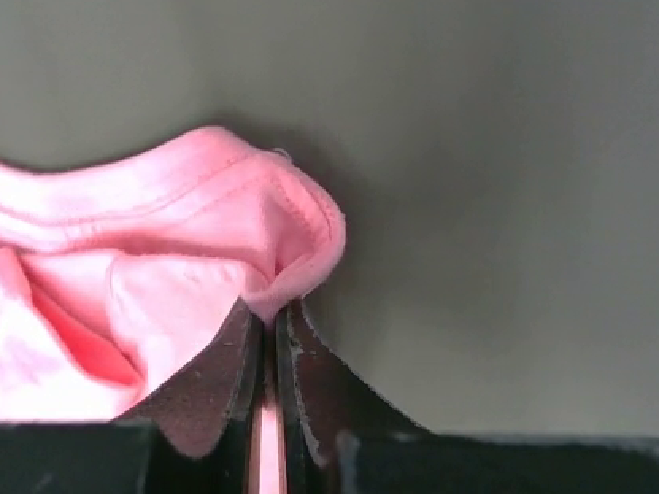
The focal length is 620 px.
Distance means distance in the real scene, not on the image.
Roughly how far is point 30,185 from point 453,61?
12.9 cm

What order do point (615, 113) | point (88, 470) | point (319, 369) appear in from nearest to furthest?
1. point (88, 470)
2. point (319, 369)
3. point (615, 113)

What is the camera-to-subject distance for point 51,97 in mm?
177

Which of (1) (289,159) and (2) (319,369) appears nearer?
(2) (319,369)

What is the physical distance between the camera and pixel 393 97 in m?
0.14

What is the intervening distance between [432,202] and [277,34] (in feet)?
0.18

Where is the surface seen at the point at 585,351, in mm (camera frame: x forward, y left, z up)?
(146, -58, -24)

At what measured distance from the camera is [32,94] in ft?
0.59

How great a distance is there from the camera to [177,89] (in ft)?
0.53

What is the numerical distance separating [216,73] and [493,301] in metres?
0.09

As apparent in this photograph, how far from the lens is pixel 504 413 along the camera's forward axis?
0.517 ft

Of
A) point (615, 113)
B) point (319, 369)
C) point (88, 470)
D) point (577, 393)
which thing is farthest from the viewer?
point (577, 393)

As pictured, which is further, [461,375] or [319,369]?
[461,375]

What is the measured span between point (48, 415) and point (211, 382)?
0.13m

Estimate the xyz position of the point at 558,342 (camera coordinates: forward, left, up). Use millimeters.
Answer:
(147, -52, -22)

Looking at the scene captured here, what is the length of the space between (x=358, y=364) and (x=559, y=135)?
76 mm

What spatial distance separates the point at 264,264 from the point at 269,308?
0.098ft

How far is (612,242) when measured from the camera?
5.36 inches

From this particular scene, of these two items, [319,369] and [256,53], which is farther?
[256,53]

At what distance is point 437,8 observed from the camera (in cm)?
13.3

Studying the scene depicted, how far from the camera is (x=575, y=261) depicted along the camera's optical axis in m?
0.14

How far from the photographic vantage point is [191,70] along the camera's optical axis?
6.21 inches

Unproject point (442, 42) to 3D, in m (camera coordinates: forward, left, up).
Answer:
(0.135, -0.024, 0.044)
